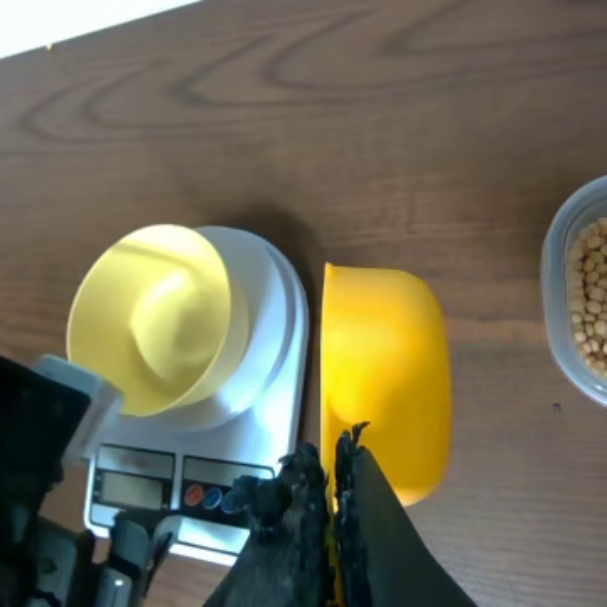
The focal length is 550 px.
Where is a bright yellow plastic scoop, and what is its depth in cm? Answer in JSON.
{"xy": [383, 354], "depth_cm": 11.5}
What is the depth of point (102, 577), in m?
0.26
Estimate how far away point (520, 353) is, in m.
0.32
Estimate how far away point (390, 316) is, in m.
0.12
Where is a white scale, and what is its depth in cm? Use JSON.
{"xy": [171, 461], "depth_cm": 36.3}
